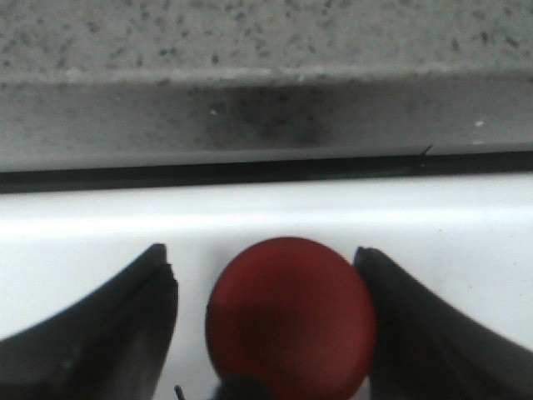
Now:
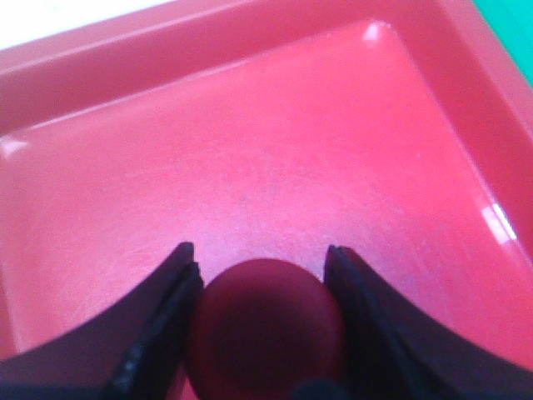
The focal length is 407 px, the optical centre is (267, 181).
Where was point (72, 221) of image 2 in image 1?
out of view
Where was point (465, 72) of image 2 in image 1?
out of view
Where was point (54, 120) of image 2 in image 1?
out of view
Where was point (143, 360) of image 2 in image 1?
on the gripper
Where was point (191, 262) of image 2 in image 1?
on the gripper
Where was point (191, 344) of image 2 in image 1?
on the gripper
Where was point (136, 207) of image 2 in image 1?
out of view
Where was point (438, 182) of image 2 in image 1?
out of view
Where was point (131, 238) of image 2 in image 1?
out of view
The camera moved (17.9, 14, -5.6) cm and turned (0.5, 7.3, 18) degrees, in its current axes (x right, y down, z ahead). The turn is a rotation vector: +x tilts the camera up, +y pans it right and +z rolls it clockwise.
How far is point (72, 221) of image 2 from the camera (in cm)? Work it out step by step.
In image 1: out of view, so can't triangulate
Estimated depth ≈ 18.3 cm
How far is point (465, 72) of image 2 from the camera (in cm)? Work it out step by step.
In image 1: out of view, so can't triangulate
Estimated depth ≈ 18.9 cm
